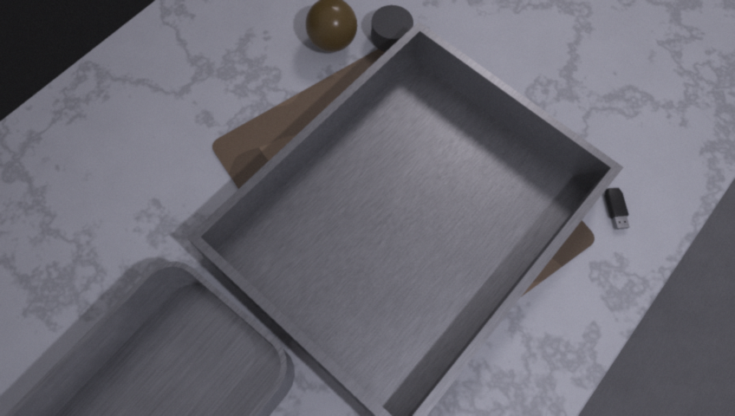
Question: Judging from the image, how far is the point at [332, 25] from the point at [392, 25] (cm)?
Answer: 6.9

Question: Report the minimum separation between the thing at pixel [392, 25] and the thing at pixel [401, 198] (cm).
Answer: 1.2

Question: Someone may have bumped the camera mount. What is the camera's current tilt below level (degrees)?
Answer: 68

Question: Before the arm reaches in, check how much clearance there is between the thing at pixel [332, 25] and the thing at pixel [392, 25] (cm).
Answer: 1.5

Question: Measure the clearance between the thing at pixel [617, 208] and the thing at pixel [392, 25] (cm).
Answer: 25.5

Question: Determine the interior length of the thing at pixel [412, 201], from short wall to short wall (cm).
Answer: 28.9

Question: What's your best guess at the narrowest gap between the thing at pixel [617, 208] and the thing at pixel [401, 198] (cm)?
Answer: 0.5

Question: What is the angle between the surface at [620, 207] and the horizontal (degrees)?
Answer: 1

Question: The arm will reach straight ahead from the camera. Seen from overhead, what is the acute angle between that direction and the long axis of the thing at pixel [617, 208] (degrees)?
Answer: 9

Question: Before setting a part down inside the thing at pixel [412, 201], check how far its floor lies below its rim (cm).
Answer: 4.6

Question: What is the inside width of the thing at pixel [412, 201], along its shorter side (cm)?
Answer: 22.3

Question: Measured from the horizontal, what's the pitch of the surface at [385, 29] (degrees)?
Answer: 0

